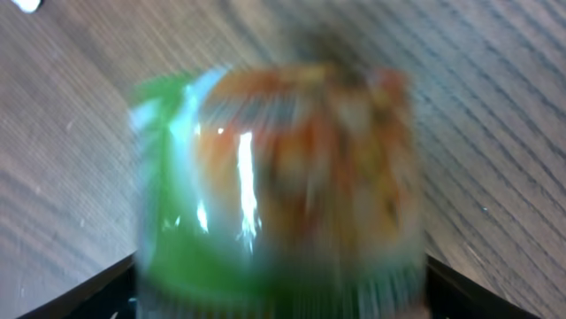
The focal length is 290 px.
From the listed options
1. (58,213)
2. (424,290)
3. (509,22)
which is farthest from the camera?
(58,213)

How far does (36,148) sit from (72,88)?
0.046 metres

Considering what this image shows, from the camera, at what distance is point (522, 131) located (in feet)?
0.388

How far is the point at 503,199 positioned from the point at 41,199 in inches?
9.78

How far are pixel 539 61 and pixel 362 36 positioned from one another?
6.8cm

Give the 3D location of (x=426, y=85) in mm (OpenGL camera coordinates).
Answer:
(61, 31, -120)

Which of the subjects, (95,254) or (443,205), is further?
(95,254)

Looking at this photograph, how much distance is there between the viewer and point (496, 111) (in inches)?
4.64

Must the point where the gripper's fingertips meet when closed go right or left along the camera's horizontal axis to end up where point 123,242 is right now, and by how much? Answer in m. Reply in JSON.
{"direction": "left", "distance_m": 0.093}

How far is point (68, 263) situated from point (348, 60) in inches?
8.13

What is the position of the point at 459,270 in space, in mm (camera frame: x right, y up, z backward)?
(88, -55, -139)

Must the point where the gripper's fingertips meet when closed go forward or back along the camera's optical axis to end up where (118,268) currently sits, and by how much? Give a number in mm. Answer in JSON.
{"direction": "back", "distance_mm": 19}

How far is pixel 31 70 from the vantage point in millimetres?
149

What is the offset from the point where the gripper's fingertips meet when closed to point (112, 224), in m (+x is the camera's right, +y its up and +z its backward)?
(-0.098, -0.004, -0.073)

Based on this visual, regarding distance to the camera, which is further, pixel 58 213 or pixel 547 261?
pixel 58 213

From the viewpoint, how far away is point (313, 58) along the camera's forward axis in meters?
0.125

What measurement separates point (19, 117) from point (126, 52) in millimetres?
79

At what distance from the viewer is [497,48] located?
0.112 meters

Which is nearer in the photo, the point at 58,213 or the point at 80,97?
the point at 80,97

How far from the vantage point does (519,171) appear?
0.122 metres

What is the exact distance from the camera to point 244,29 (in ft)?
0.414

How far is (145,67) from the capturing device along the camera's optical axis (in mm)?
138

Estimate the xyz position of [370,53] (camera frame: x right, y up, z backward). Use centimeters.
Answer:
(3.8, 4.4, -12.0)

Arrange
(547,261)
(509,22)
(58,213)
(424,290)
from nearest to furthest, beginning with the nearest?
(424,290) → (509,22) → (547,261) → (58,213)

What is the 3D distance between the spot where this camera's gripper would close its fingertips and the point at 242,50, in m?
0.091

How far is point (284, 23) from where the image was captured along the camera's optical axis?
12.3cm

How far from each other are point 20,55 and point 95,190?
3.09 inches
